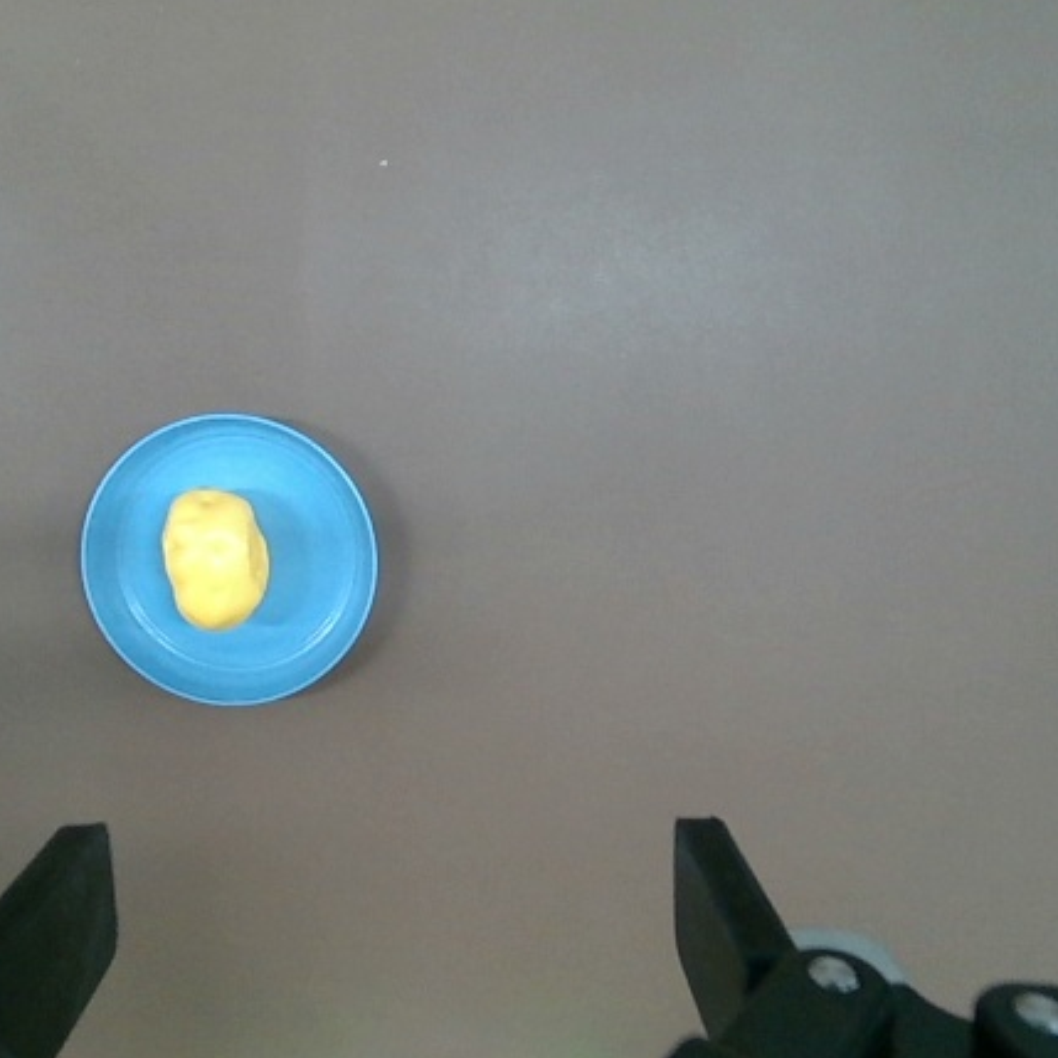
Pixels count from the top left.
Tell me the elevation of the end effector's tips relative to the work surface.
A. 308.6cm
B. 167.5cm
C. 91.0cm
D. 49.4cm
D
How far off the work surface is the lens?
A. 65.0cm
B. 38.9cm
A
